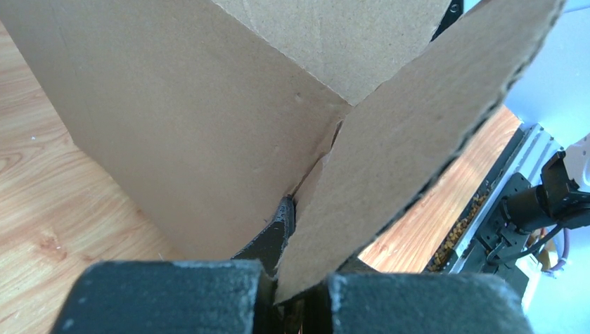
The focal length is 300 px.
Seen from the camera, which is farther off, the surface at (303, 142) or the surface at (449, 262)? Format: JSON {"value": "surface at (449, 262)"}
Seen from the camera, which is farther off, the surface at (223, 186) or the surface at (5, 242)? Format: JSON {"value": "surface at (5, 242)"}
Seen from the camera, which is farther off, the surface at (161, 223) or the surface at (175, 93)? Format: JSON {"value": "surface at (161, 223)"}
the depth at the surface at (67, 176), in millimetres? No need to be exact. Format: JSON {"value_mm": 304}
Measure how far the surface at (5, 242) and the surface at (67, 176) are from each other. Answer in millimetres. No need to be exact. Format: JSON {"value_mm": 72}
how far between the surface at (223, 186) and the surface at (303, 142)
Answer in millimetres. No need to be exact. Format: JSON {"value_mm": 71}
